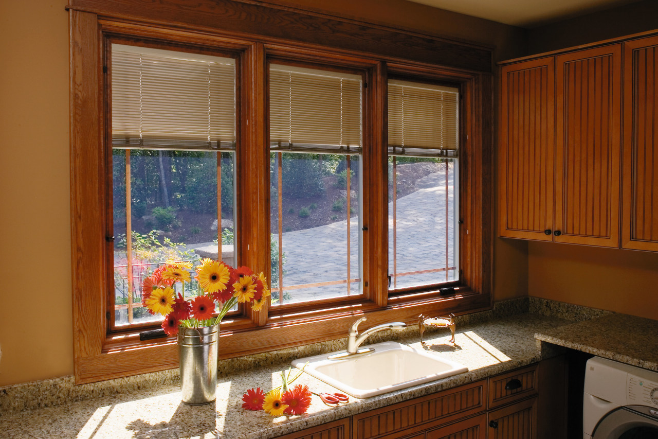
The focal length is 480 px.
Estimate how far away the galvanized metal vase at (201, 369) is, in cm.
176.0
